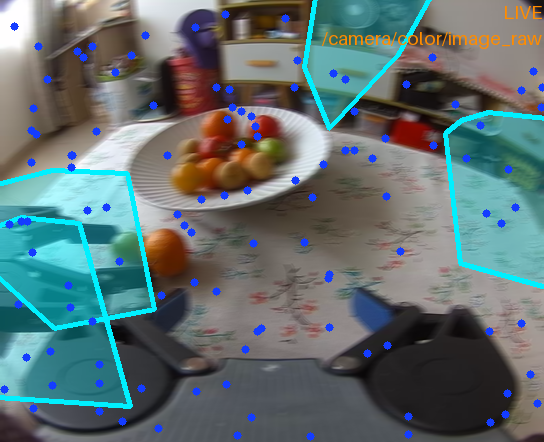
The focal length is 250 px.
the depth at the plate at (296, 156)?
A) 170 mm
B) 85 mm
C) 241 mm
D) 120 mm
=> C
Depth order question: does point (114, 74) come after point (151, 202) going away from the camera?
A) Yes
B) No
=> A
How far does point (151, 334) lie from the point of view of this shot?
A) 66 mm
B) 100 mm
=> A
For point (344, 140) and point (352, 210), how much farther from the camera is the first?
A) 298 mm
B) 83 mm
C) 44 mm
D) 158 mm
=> B
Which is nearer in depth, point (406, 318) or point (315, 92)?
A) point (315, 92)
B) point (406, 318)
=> B
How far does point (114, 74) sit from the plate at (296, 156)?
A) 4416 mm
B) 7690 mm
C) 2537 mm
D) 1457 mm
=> D
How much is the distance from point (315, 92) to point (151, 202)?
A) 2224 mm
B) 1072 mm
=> B
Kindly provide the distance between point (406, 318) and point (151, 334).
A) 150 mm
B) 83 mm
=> B
